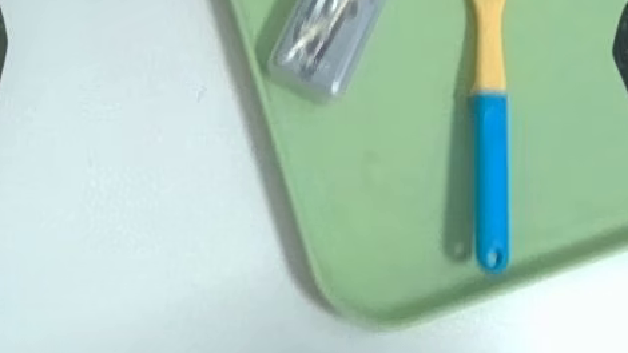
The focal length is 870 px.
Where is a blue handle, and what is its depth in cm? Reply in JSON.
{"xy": [491, 100], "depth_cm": 37.4}
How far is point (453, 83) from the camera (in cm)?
38.8
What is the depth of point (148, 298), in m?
0.357
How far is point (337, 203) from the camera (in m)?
0.372
